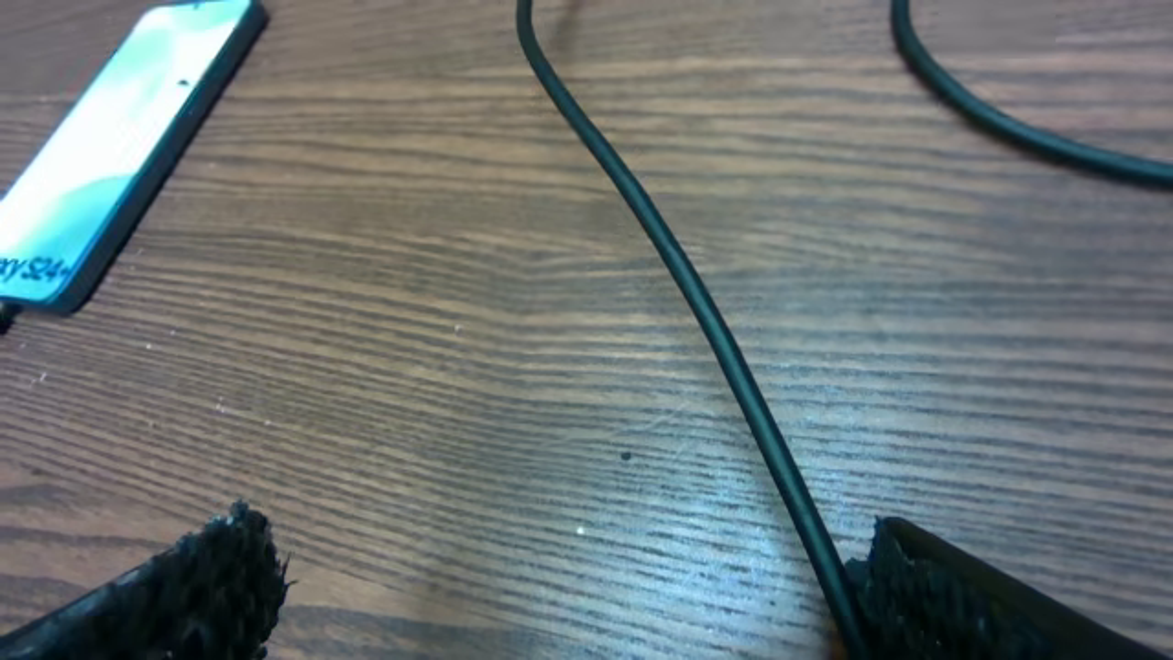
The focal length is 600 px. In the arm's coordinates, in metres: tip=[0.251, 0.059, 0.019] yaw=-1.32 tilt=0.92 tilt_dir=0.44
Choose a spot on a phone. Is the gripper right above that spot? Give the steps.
Phone: pixel (79, 198)
Spot straight below the gripper: (618, 563)
Offset right in the picture ≈ -0.207 m
Offset up in the picture ≈ 0.131 m
Picture right, in the arm's axes = (cos(yaw), sin(yaw)) = (cos(-1.32), sin(-1.32)) = (0.248, -0.969)
Picture up, in the arm's axes = (-sin(yaw), cos(yaw)) = (0.969, 0.248)
Move = offset right × picture right + offset up × picture up = -0.207 × (0.248, -0.969) + 0.131 × (0.969, 0.248) = (0.076, 0.233) m
New position = tip + move = (0.251, 0.059) + (0.076, 0.233) = (0.327, 0.292) m
Distance to move = √(0.076² + 0.233²) = 0.245 m
Lined up (within 0.02 m)? 0.245 ≥ 0.02, so no
